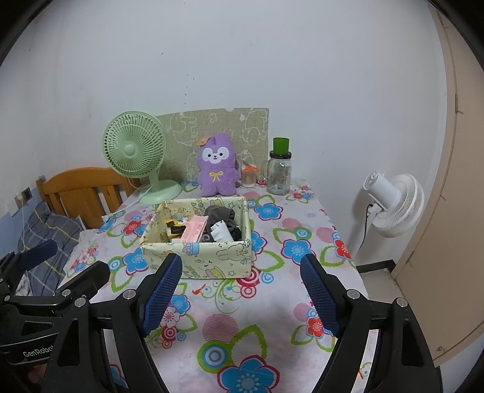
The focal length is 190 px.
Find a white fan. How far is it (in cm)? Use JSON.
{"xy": [399, 197], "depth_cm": 53.7}
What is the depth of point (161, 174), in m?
0.74
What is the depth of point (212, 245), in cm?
28.9
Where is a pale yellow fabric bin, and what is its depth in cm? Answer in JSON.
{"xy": [205, 261], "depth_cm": 30.5}
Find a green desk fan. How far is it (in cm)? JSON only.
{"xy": [133, 139], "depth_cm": 44.2}
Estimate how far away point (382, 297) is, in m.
0.91
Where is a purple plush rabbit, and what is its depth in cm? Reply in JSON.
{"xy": [215, 158], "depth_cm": 60.5}
